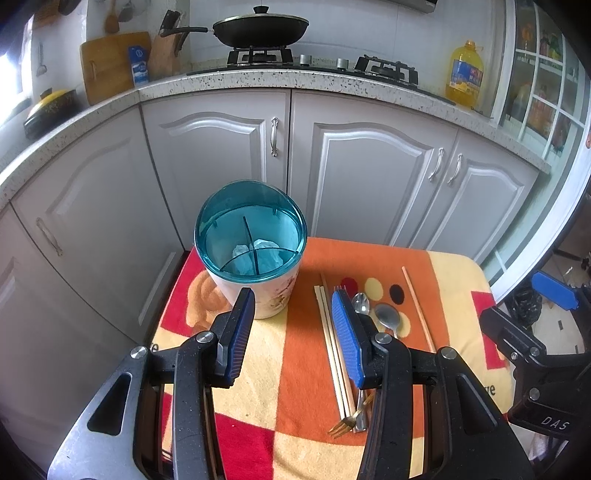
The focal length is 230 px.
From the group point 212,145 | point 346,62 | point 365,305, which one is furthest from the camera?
point 212,145

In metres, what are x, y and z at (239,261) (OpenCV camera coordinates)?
(-0.061, 0.023, 0.260)

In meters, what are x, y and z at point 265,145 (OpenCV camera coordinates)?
(-0.070, -0.254, 0.557)

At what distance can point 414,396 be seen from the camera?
0.713 ft

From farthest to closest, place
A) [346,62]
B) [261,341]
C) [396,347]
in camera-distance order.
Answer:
[346,62]
[261,341]
[396,347]

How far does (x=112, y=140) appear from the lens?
0.413 metres

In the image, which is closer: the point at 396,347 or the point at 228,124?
the point at 396,347

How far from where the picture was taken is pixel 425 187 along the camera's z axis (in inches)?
22.61

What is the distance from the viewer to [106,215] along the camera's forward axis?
1.507 ft

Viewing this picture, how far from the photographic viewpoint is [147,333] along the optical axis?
68.0 cm

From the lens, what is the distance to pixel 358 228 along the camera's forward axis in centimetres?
72.8

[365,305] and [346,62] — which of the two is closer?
[365,305]

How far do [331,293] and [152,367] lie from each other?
288mm

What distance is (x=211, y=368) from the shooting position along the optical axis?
0.220ft

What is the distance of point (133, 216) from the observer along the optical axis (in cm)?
57.9

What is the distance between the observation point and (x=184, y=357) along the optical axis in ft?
0.211

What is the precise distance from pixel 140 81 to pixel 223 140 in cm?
58.0

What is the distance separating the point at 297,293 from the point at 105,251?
542 mm

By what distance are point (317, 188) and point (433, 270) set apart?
15.56 inches

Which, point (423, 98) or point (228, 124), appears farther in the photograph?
point (228, 124)

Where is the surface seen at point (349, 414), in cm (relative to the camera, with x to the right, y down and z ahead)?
(6.7, 20.1, 20.4)

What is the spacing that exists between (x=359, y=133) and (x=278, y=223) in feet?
1.237

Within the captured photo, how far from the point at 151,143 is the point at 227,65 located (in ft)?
1.264
